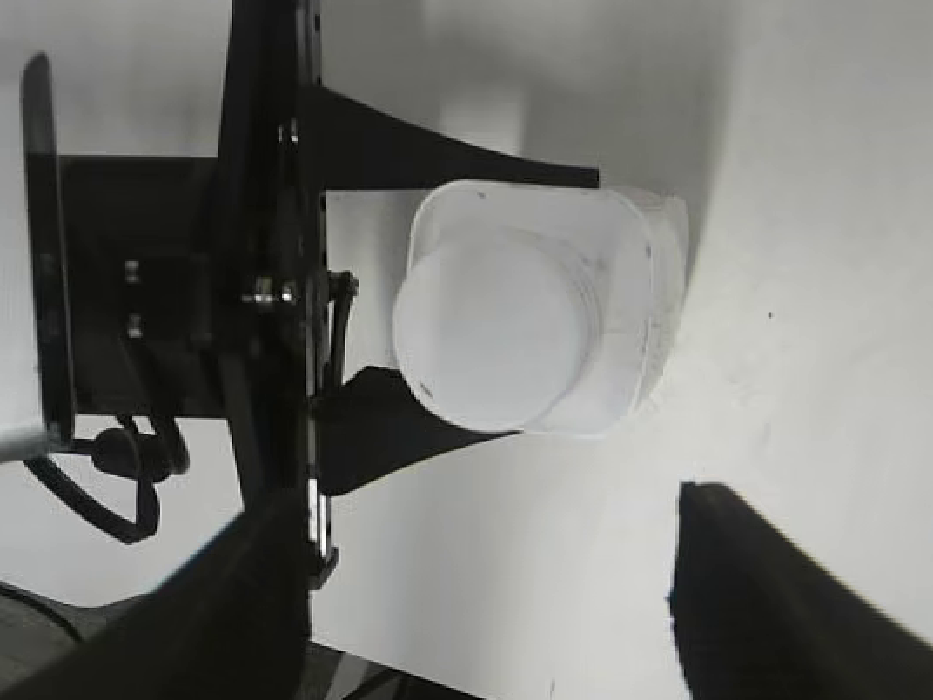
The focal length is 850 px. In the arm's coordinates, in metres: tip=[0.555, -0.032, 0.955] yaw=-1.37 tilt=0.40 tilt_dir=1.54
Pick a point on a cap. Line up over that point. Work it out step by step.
Cap: pixel (493, 323)
Spot straight below the gripper: (620, 377)
Error right in the picture ≈ -0.020 m
Error up in the picture ≈ 0.017 m
Picture right, in the arm's axes = (cos(yaw), sin(yaw)) = (cos(-1.37), sin(-1.37)) = (0.199, -0.980)
Picture up, in the arm's axes = (-sin(yaw), cos(yaw)) = (0.980, 0.199)
Move = error right × picture right + error up × picture up = -0.020 × (0.199, -0.980) + 0.017 × (0.980, 0.199) = (0.013, 0.023) m
New position = tip + move = (0.555, -0.032) + (0.013, 0.023) = (0.568, -0.009) m
Length of the move = √(0.013² + 0.023²) = 0.026 m
Lined up already (within 0.02 m)? 0.026 ≥ 0.02, so no
